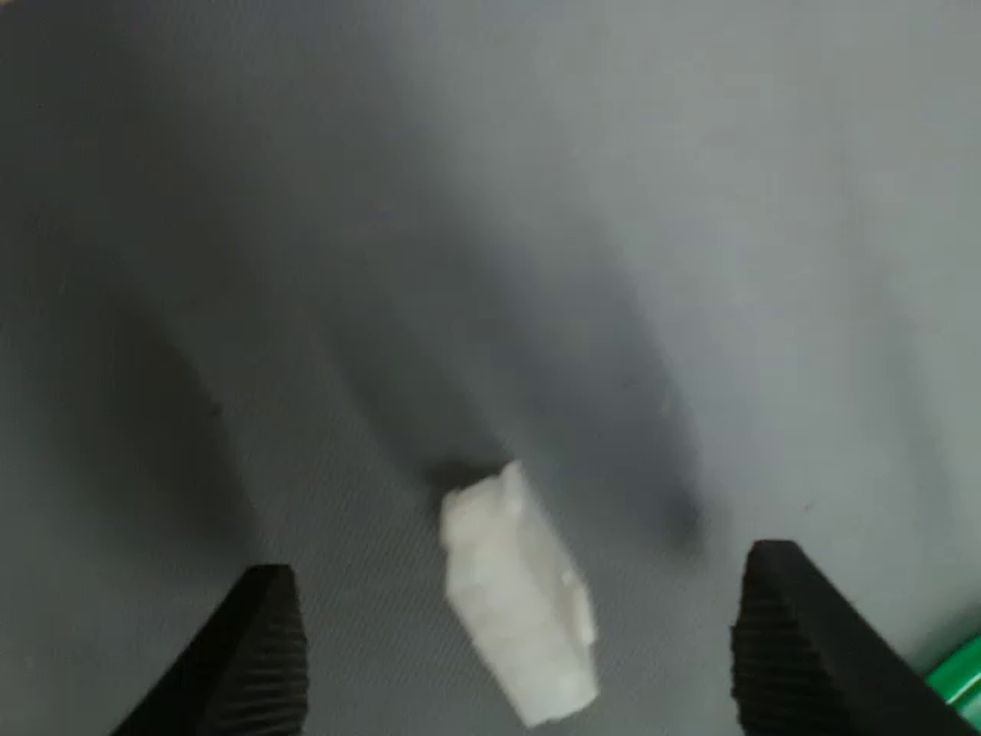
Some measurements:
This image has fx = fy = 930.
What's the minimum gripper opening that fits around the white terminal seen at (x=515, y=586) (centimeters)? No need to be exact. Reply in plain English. The physical width of the white terminal seen at (x=515, y=586) comes out to 3 cm.
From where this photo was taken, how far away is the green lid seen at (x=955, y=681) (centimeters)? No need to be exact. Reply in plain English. In this image, the depth of the green lid seen at (x=955, y=681) is roughly 14 cm.
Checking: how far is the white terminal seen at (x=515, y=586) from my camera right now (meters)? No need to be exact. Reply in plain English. Seen from the camera, the white terminal seen at (x=515, y=586) lies at a depth of 0.11 m.
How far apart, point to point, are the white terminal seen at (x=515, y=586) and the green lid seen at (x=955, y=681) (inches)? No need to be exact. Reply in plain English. In the real scene, the white terminal seen at (x=515, y=586) and the green lid seen at (x=955, y=681) are separated by 3 in, point to point.
